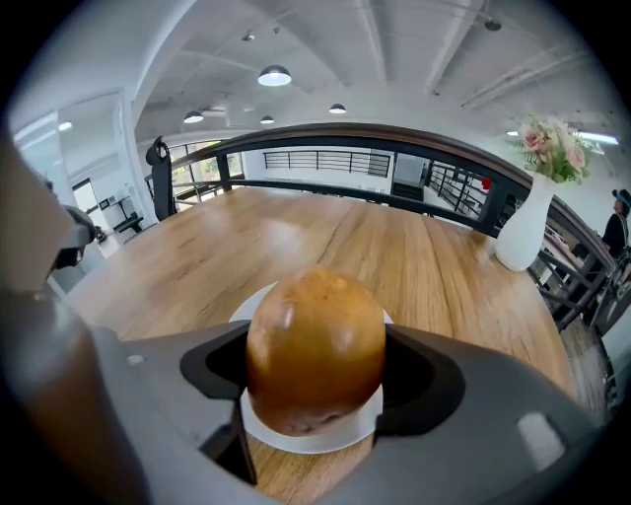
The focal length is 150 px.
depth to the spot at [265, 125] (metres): 5.44
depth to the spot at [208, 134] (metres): 3.57
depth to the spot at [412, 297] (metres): 0.16
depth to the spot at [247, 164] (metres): 6.09
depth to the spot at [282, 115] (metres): 4.98
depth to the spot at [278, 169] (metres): 6.61
